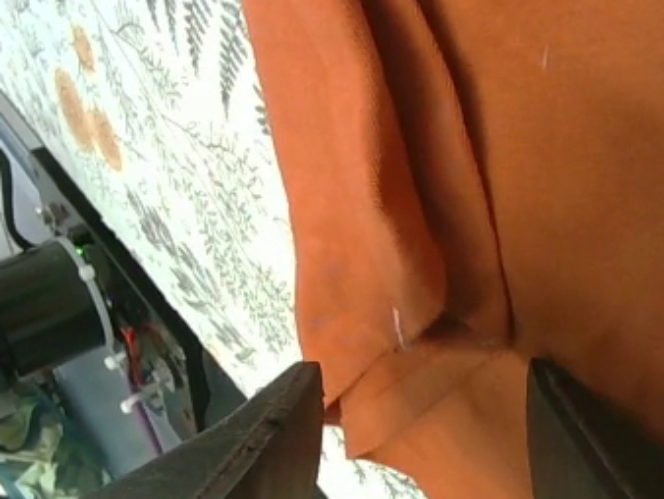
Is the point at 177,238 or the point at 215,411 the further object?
the point at 215,411

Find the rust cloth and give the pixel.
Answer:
[608, 75]

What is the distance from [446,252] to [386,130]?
2.6 cm

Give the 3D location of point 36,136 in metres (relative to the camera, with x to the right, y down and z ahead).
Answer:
(-0.169, -0.065, 0.473)

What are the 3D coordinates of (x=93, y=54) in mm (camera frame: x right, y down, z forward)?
(-92, -76, 319)

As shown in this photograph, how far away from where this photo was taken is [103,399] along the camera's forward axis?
0.638 metres

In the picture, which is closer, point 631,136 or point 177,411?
point 631,136

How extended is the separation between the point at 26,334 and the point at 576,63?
347mm

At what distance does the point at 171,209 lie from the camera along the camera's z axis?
12.15 inches

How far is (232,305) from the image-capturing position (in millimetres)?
291

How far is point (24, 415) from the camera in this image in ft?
2.672

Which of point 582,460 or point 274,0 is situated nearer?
point 582,460

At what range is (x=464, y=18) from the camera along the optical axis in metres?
0.128

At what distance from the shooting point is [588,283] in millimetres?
123

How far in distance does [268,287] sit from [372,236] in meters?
0.112

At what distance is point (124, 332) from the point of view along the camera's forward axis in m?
0.423

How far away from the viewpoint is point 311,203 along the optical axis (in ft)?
0.562

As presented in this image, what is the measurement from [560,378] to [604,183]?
3.4 cm
